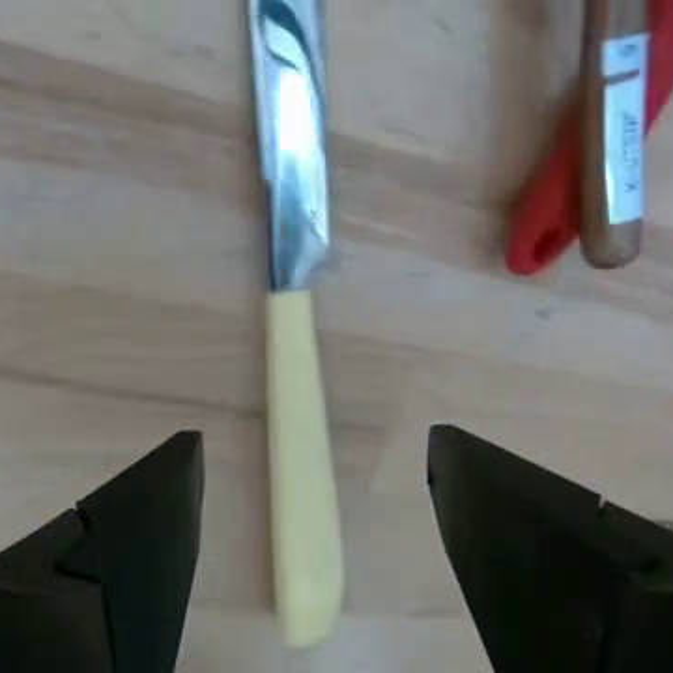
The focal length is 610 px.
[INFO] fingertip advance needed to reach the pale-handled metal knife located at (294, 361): 0.05 m
